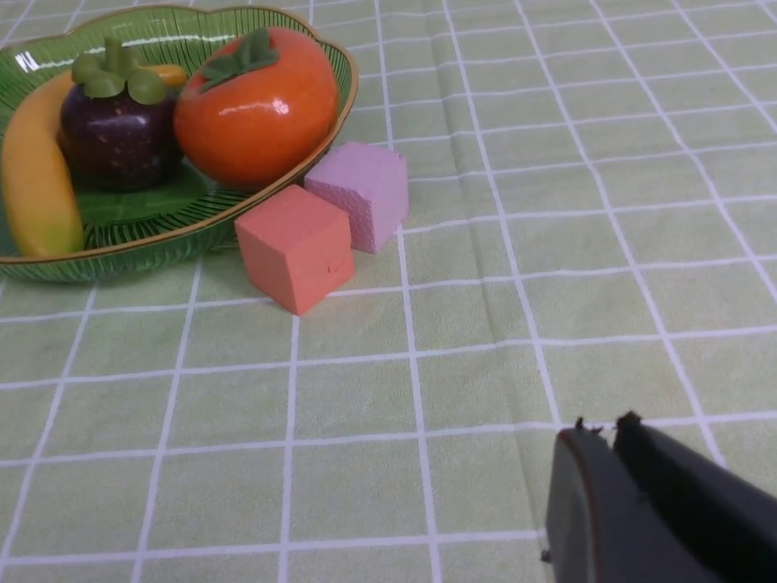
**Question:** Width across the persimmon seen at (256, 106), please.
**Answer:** approximately 3.1 in

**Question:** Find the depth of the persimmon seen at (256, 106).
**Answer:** approximately 12.5 in

